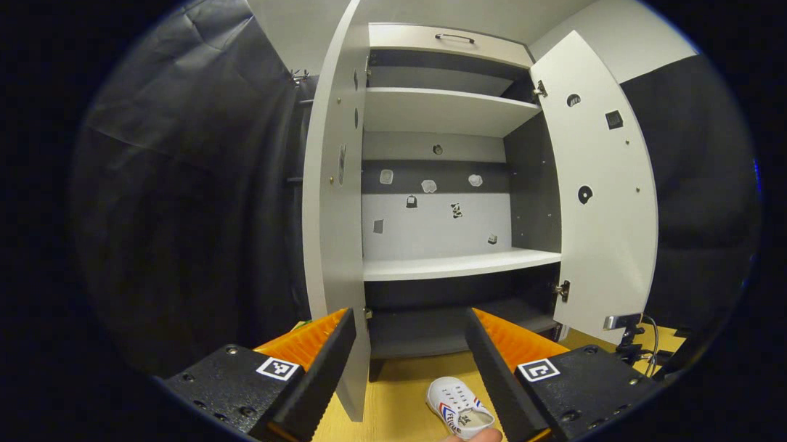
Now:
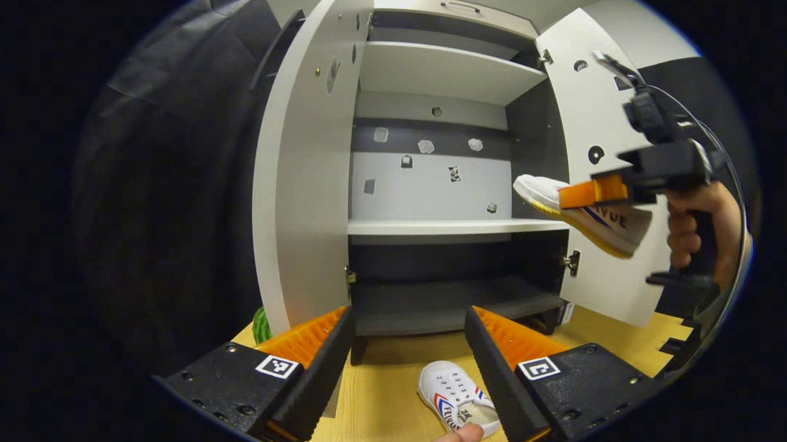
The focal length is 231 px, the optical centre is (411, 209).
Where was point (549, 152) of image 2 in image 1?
[544, 187]
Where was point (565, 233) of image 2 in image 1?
[557, 265]
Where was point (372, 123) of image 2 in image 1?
[377, 165]
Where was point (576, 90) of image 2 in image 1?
[568, 126]
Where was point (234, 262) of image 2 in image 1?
[256, 292]
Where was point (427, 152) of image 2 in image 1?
[431, 191]
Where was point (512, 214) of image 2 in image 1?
[512, 244]
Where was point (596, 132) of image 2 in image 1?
[586, 171]
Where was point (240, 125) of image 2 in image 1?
[252, 164]
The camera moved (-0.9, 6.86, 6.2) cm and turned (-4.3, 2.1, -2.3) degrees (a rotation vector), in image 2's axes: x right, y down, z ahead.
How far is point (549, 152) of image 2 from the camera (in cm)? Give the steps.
Same point in image 1: (544, 187)
Lens distortion: too large to triangulate
Depth by eye ≈ 49.5 cm
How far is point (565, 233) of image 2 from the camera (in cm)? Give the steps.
Same point in image 1: (557, 265)
Lens distortion: too large to triangulate
Depth by eye ≈ 43.2 cm
